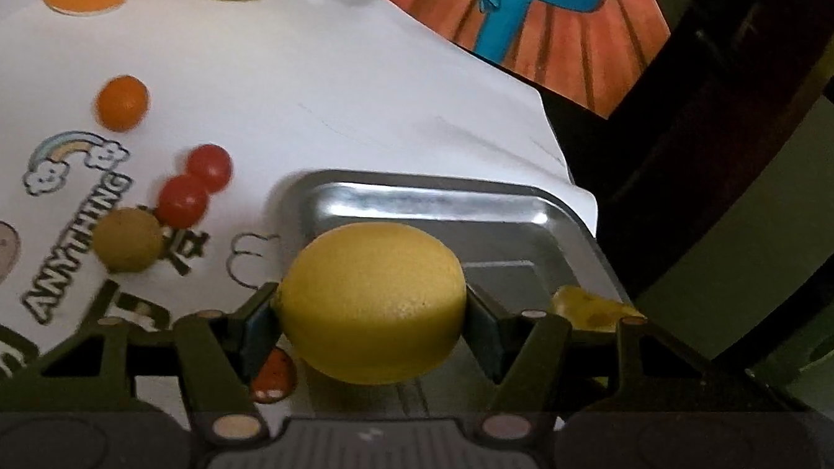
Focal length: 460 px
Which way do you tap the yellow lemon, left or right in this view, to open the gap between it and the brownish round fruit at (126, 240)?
right
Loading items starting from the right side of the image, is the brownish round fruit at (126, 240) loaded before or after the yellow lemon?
after
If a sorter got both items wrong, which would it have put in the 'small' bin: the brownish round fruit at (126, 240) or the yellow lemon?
the yellow lemon
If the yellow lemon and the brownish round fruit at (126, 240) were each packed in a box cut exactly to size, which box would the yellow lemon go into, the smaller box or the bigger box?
the bigger box
